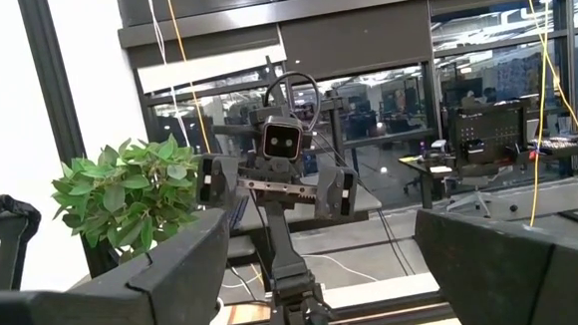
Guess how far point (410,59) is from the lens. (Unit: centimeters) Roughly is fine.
About 354 centimeters
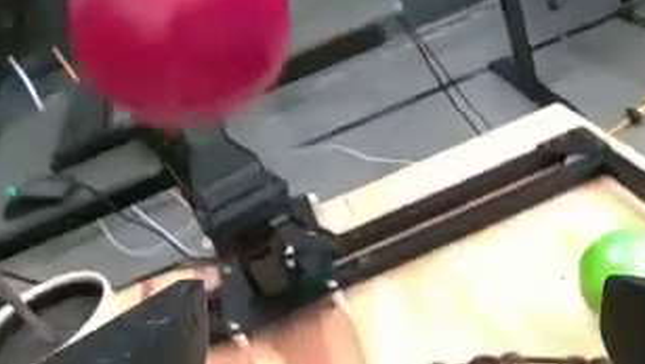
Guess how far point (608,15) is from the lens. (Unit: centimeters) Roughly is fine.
About 334 centimeters
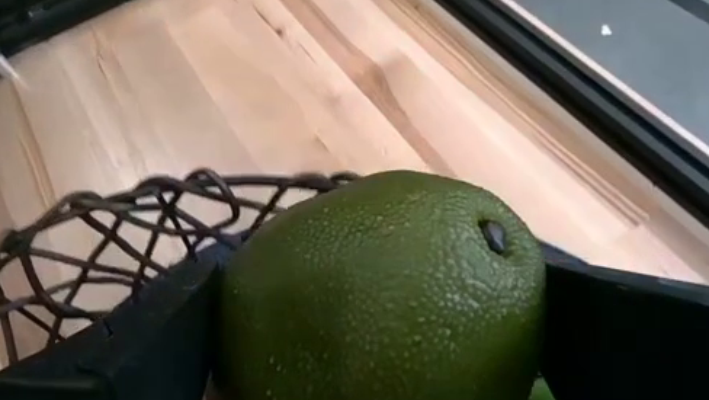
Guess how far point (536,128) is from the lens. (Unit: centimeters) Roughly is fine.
About 30 centimeters
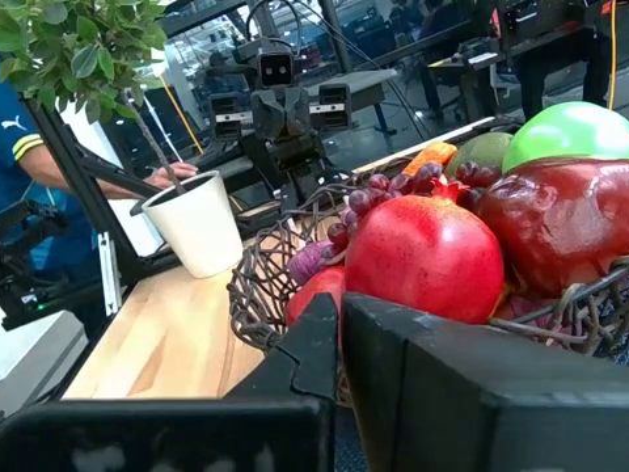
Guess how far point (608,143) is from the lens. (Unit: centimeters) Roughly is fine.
About 26 centimeters
